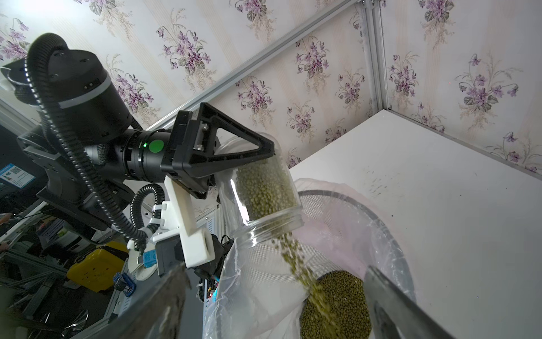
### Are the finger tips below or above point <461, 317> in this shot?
Above

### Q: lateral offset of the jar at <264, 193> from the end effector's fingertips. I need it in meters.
Left: 0.010 meters

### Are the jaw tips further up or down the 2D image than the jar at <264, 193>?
Down

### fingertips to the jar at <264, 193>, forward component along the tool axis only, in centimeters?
9.8 centimeters

